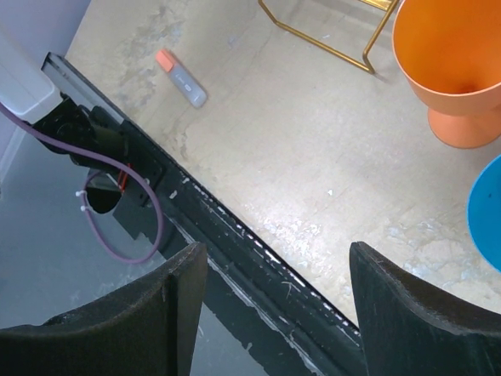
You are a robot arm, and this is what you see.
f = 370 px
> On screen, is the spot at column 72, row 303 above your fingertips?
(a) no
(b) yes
a
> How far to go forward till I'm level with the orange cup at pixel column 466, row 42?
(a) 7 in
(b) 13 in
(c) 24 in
a
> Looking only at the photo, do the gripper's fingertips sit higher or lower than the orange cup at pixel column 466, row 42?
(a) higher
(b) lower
b
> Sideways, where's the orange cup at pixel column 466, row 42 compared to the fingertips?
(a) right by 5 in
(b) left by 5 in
a
